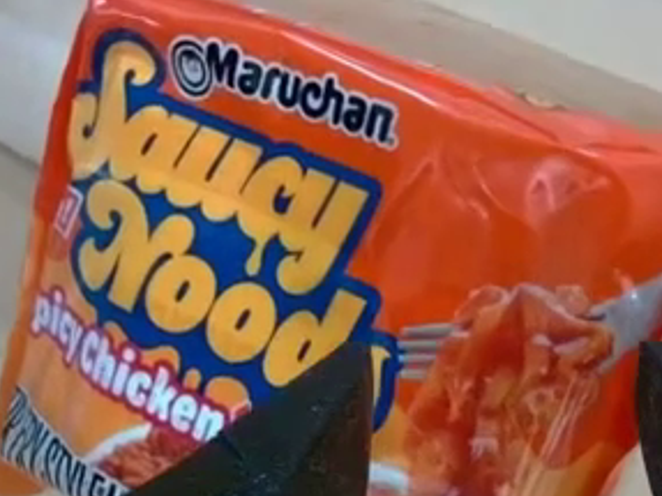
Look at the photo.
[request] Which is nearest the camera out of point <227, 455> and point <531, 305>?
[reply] Point <227, 455>
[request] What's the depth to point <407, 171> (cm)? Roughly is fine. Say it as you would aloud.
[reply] Twelve centimetres
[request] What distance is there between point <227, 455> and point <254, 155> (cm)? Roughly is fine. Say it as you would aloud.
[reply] Eight centimetres
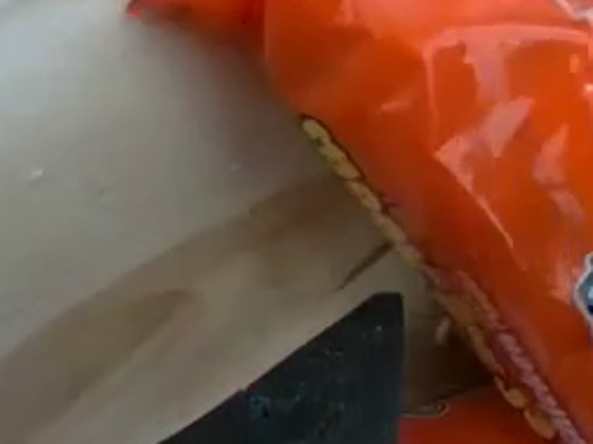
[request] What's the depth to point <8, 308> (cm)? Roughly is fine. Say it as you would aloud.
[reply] Nine centimetres
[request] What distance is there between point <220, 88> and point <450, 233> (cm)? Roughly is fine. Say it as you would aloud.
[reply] Four centimetres
